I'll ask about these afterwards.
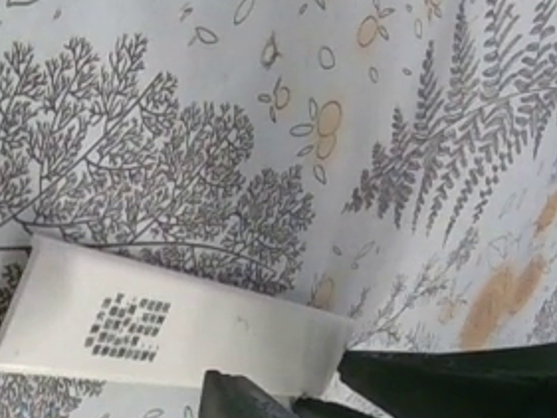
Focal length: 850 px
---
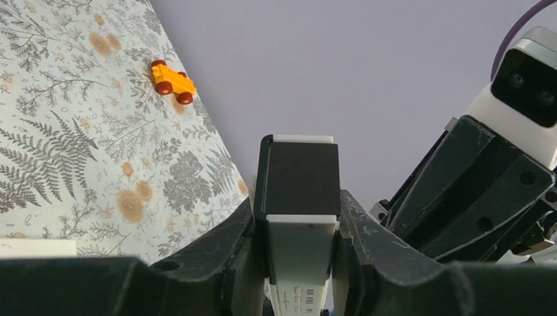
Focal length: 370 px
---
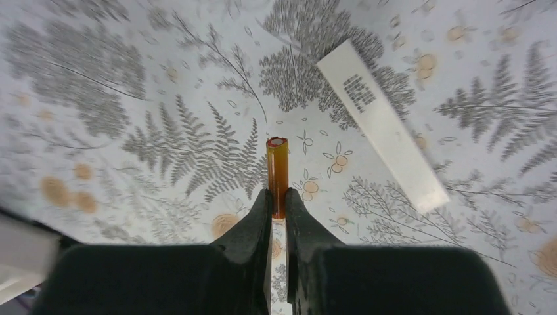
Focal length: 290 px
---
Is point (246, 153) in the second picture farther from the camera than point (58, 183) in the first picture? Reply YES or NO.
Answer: YES.
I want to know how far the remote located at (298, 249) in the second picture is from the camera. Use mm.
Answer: ~109 mm.
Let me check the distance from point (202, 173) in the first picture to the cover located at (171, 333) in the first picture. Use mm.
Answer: ~39 mm.
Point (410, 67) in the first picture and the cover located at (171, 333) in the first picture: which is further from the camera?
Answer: Point (410, 67) in the first picture.
